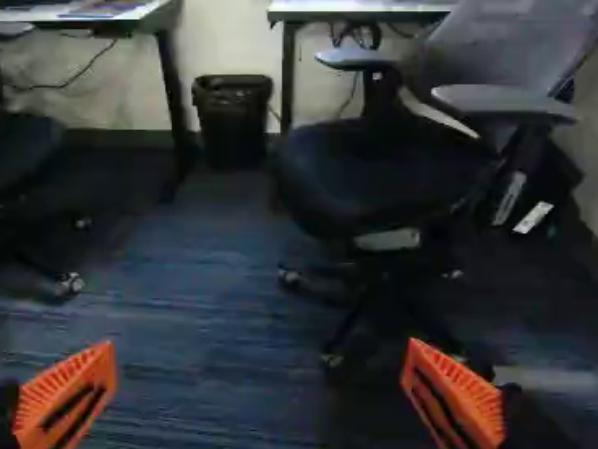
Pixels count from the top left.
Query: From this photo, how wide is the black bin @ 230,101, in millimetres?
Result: Around 319 mm across.
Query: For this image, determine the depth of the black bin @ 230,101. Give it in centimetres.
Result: The depth is 174.1 cm.
